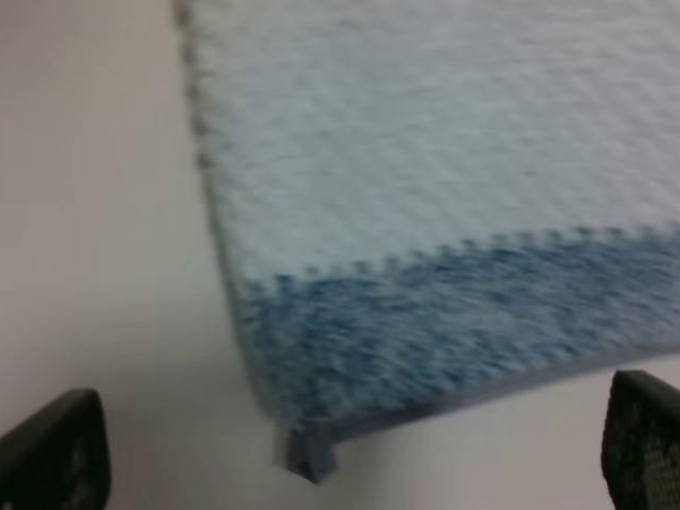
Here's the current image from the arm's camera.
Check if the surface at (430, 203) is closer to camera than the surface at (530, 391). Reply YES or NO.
YES
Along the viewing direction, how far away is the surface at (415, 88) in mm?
approximately 169 mm
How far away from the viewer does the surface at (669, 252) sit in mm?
approximately 194 mm
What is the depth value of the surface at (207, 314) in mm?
approximately 196 mm
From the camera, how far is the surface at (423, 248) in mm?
approximately 182 mm
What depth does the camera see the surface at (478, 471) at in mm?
approximately 229 mm
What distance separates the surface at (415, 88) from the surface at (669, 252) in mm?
approximately 92 mm
